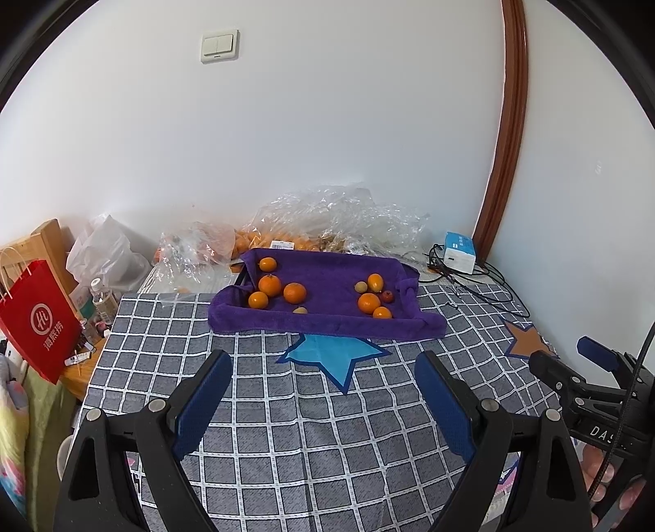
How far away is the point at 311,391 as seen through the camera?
1.028 ft

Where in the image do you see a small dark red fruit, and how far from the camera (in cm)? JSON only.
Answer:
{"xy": [387, 297], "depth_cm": 46.5}

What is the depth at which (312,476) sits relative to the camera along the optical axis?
218 millimetres

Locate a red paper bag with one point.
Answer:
(37, 319)

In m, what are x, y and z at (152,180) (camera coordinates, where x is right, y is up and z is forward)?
(-0.453, 0.274, 0.514)

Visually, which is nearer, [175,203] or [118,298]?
[118,298]

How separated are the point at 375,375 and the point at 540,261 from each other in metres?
0.568

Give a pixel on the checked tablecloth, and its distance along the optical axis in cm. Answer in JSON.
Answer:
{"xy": [287, 434], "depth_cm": 25.7}

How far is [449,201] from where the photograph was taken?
66.4 centimetres

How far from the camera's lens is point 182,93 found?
39.7 centimetres

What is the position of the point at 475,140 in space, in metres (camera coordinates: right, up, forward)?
(0.442, 0.417, 0.550)

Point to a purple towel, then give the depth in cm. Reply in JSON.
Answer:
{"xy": [328, 323], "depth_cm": 38.9}

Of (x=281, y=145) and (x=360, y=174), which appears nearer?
(x=281, y=145)

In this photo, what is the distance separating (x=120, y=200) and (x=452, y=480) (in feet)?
3.065

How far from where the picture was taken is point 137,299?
0.389 metres

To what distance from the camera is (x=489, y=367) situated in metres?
0.347

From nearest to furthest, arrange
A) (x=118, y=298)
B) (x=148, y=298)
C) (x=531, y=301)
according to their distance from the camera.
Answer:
1. (x=148, y=298)
2. (x=118, y=298)
3. (x=531, y=301)

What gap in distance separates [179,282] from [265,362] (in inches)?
9.96

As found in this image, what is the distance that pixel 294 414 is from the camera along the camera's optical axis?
11.05 inches

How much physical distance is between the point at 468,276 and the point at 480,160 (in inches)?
14.35

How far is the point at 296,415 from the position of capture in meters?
0.280
